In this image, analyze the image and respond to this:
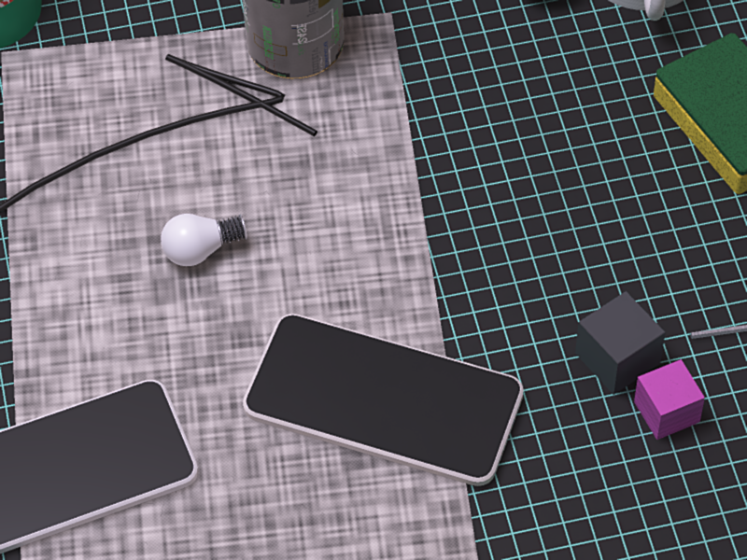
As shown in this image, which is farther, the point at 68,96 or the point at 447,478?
the point at 68,96

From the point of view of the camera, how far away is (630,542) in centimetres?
138.4

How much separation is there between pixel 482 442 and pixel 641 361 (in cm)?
11.0

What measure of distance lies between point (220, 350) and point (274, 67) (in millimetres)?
216

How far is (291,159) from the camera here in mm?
1540

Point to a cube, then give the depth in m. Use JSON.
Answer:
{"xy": [669, 399], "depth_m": 1.402}

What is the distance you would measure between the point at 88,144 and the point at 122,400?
0.672 feet

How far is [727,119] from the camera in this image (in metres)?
1.519

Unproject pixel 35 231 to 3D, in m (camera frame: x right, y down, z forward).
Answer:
(-0.217, -0.031, 1.511)

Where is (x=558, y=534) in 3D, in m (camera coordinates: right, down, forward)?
(0.110, 0.150, 1.387)

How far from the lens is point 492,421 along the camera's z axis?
1419mm

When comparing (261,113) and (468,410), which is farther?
(261,113)

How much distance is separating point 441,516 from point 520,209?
230 mm

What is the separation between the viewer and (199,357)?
1.457 meters

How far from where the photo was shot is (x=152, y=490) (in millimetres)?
1397

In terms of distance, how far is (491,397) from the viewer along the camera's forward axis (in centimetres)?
142.8

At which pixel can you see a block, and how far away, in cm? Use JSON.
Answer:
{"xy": [619, 343], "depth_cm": 141.6}

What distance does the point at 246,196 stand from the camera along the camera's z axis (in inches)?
59.99

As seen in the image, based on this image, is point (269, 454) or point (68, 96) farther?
point (68, 96)
